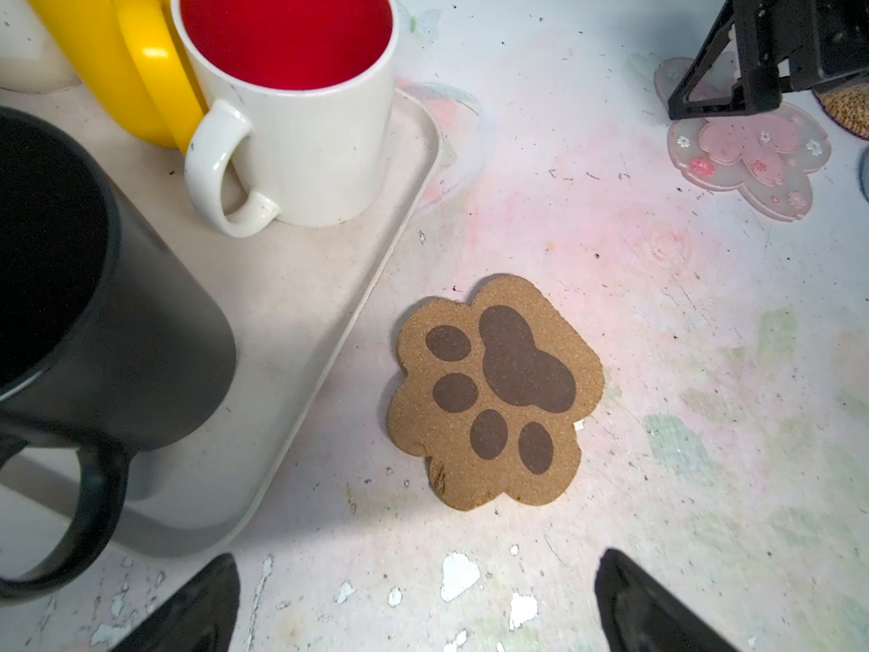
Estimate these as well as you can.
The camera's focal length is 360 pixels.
### Which way should the black mug be pushed to move it toward the middle of the photo, left or right?
Right.

### Stitching this image onto the left end of a panorama, would the black mug sit nearer the stitch line than the far edge?
No.

